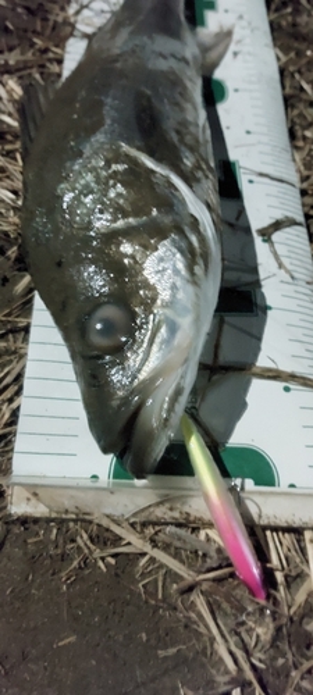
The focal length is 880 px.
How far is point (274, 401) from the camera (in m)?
0.441
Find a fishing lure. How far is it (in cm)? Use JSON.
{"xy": [223, 510], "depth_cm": 39.5}
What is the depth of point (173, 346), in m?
0.355
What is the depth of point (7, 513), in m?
0.423
